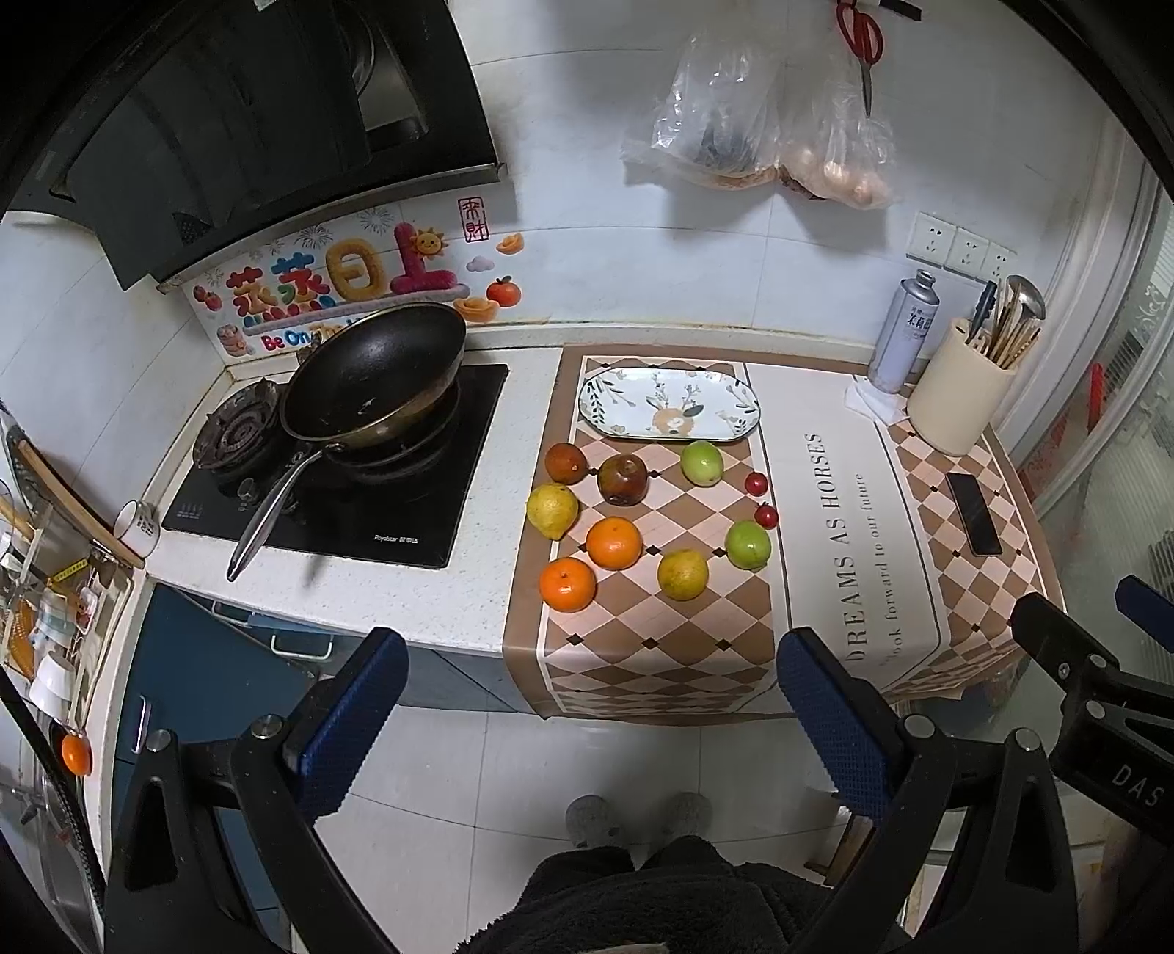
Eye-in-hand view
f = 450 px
**Question:** Quick check: is the dark red apple too wide for fingers that open to 4 centimeters? True or false?
**Answer:** true

**Question:** Which way, left or right, should the brown-red fruit at (566, 463) be dragged across the image to reach the black frying pan at (375, 386)?
**Answer:** left

**Question:** Which side is the black frying pan at (375, 386) on compared to the empty oval patterned plate at (668, 404) in the image, right or left?
**Answer:** left

**Question:** Left or right: which way does the dark red apple travel to reach the black frying pan at (375, 386) in this shot?
**Answer:** left

